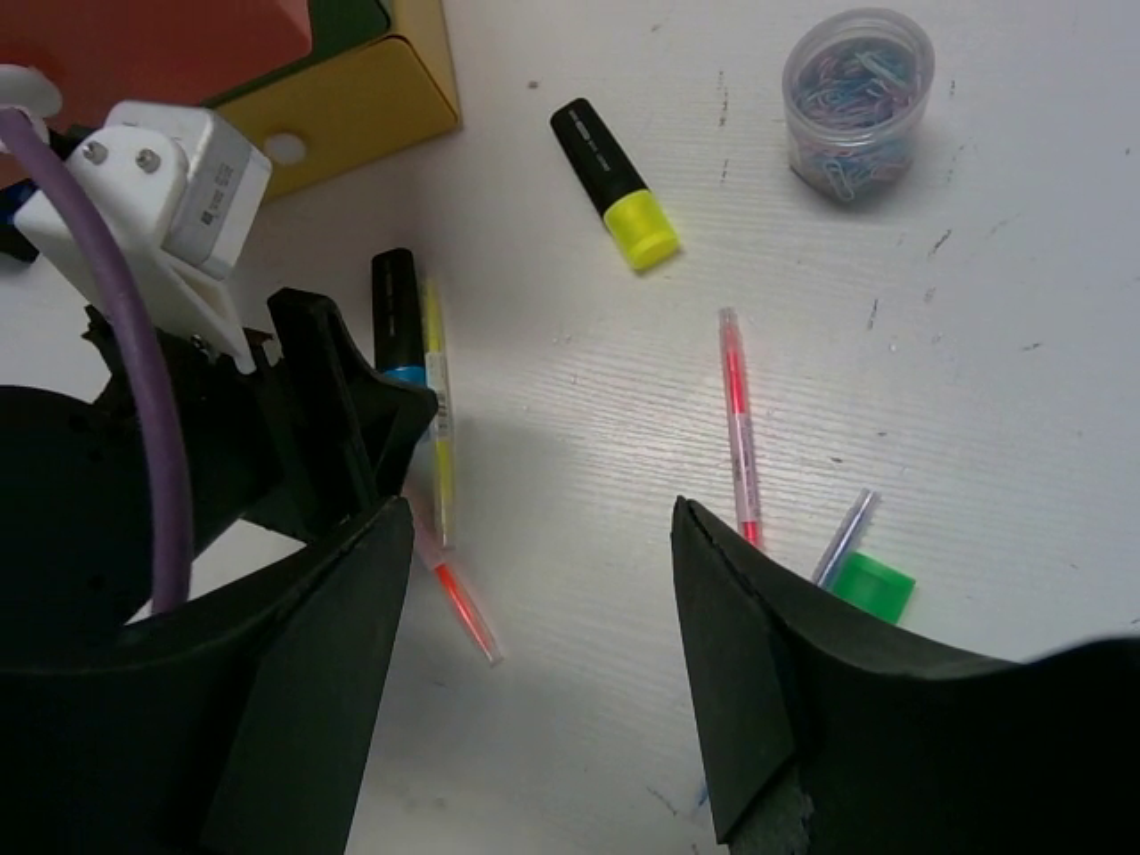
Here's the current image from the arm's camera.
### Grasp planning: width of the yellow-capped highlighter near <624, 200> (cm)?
Approximately 2.6 centimeters.

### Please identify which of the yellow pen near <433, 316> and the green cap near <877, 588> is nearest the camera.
The green cap.

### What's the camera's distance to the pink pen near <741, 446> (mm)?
Approximately 310 millimeters.

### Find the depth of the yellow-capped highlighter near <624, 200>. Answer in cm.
Approximately 34.2 centimeters.

